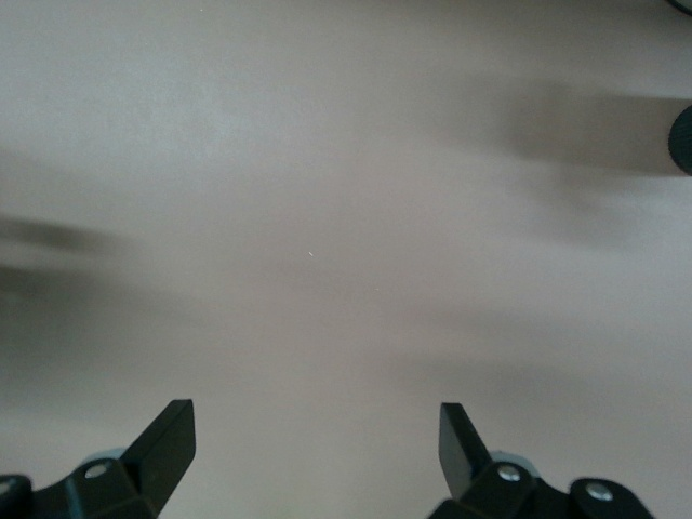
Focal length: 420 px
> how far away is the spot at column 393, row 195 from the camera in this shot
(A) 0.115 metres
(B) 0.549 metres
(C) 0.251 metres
B
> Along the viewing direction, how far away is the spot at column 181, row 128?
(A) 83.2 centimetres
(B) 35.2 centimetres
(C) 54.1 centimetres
C
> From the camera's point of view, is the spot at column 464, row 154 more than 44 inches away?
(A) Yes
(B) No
B
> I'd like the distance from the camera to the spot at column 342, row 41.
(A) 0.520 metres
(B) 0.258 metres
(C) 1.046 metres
A
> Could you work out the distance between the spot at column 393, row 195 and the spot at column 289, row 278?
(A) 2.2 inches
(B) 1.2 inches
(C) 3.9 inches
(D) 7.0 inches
D
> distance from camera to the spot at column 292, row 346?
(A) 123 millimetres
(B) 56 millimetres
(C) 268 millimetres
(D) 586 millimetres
D
